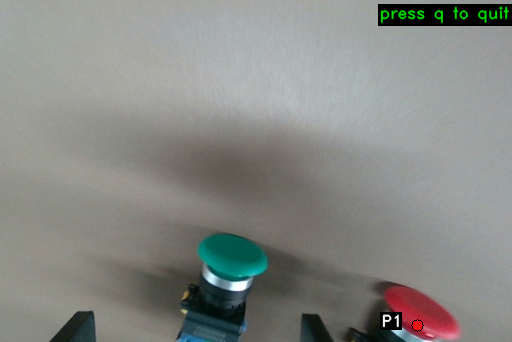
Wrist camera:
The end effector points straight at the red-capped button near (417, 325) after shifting 11.2 centimetres right and 1.0 centimetres down.
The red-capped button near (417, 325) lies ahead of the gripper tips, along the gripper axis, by 1.5 centimetres.
